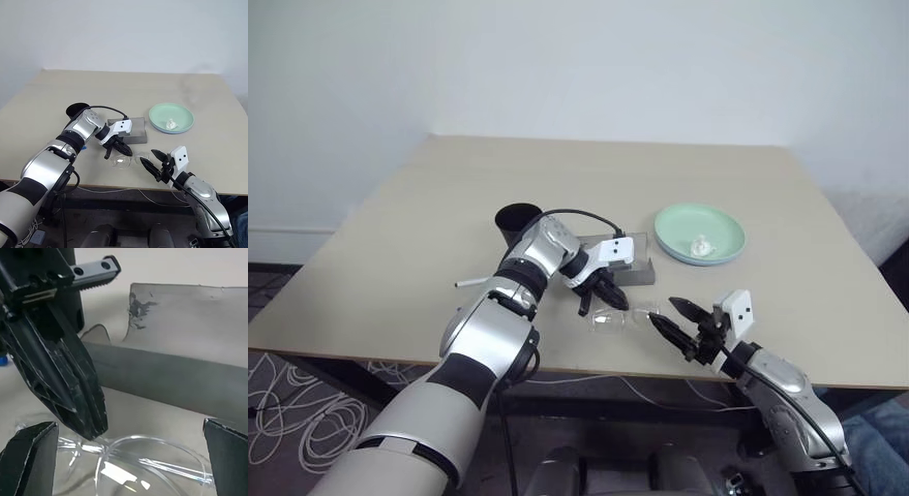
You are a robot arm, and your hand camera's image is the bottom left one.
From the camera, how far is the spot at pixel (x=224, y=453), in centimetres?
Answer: 9.1 cm
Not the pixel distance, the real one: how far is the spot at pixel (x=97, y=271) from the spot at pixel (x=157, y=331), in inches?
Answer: 4.5 in
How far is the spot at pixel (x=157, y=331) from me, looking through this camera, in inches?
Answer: 11.6 in
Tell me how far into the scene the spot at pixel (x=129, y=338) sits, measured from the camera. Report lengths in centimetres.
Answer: 30.9 cm
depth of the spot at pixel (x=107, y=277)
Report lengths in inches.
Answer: 7.9 in
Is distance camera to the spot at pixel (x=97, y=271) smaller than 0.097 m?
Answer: no
